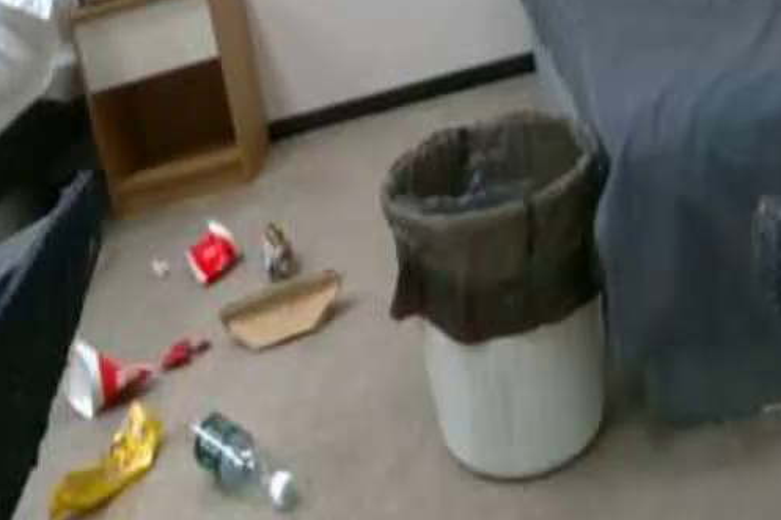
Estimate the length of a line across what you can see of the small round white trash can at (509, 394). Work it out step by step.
Physical size ≈ 19.0 cm
Opposite edges: (436, 405), (604, 382)
Size in pixels = √((604 − 436)² + (405 − 382)²) = 170 px
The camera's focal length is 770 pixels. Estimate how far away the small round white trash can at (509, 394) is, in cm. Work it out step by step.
Depth = focal length × physical size ÷ size in pixels = 770 × 19.0 ÷ 170 = 86.1 cm
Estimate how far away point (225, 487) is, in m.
0.990
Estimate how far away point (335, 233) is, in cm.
159.6
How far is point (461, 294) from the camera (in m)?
0.796
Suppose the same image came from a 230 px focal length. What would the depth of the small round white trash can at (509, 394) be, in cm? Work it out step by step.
Depth = focal length × physical size ÷ size in pixels = 230 × 19.0 ÷ 170 = 25.7 cm
